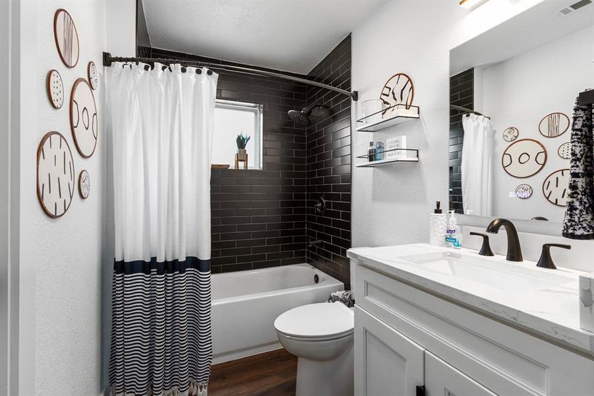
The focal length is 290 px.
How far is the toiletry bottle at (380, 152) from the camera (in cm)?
189.3
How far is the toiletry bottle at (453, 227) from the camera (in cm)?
142.5
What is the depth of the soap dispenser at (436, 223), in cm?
149.3
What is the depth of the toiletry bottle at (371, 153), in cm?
194.3
